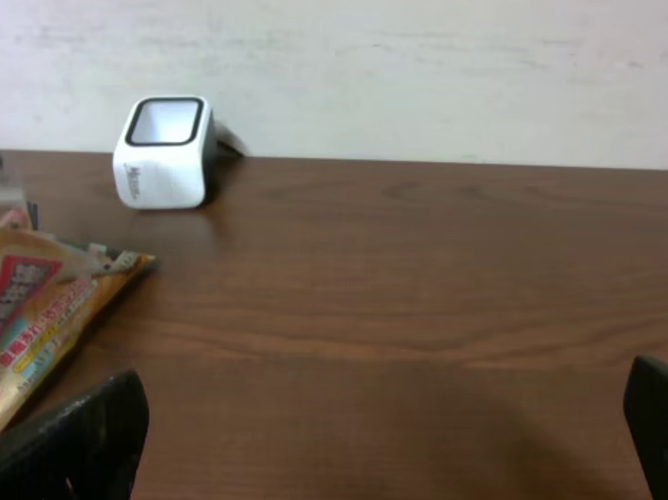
Operator: If I want to set a napkin beside the packet near (19, 318) on the side facing the scanner, which side of the packet near (19, 318) is that in the image, left or right?
Robot: right
Operator: Where should a robot be, left or right of the scanner, to push it away from the side edge of the picture it's nearest?
Robot: left
Operator: Leaving out the nearer of the packet near (19, 318) and the scanner to the camera, is the scanner the one left?
Robot: yes
Operator: If the image is read out row by row starting from the top, is the packet near (19, 318) reached after the scanner?
Robot: yes
Operator: Pulled directly away from the camera, would the packet near (19, 318) lead the way ahead of the scanner?
Robot: no
